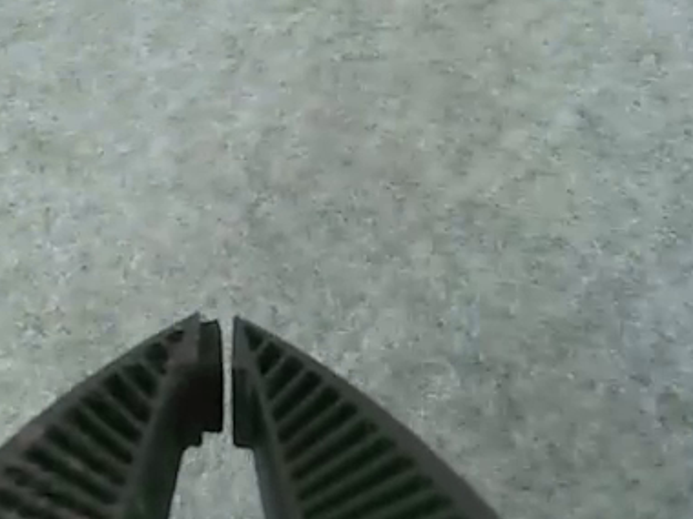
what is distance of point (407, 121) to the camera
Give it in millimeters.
214 mm
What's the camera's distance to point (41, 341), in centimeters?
19.5 cm
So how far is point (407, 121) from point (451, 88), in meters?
0.015 m
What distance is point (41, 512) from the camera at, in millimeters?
88 mm
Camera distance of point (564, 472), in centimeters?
18.2 cm
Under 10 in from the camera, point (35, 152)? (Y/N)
Y
